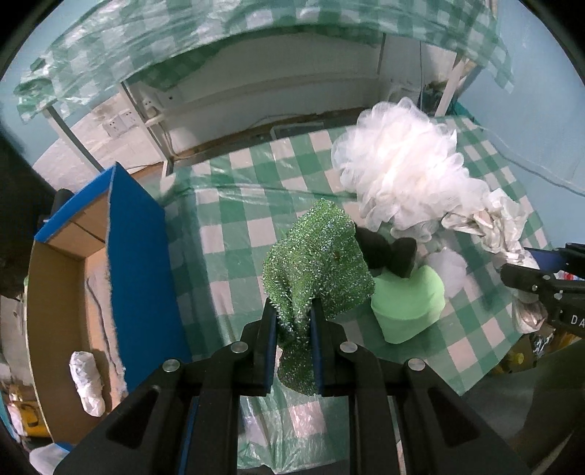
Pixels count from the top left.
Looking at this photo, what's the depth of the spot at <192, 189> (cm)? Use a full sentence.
In camera coordinates, the spot at <192, 189> has a depth of 26.8 cm.
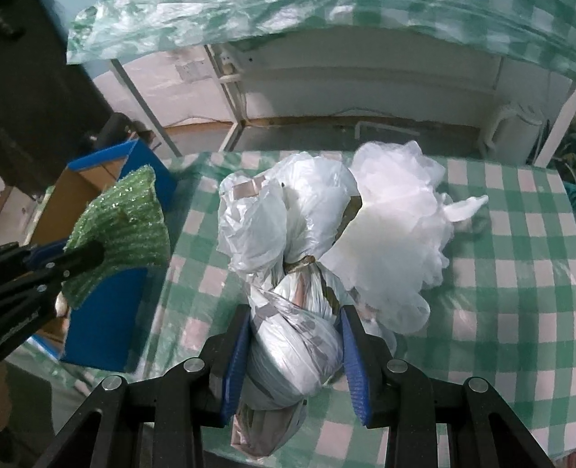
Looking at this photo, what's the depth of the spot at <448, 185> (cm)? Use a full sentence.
In camera coordinates, the spot at <448, 185> has a depth of 32.2 cm.
